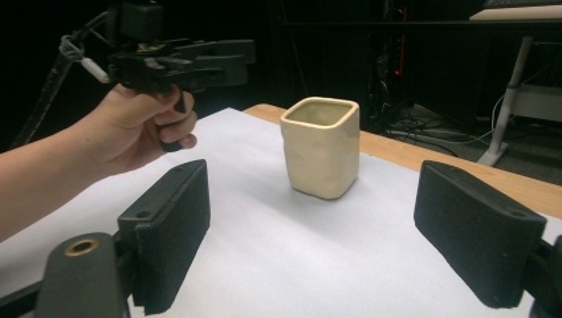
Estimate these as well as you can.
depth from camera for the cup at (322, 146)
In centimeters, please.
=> 32.6cm
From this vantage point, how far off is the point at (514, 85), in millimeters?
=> 1299mm
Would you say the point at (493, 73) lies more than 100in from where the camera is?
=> No
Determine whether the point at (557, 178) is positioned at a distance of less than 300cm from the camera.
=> Yes
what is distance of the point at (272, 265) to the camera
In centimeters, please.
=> 29.8cm
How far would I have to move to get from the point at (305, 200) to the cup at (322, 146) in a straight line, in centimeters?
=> 9.0cm
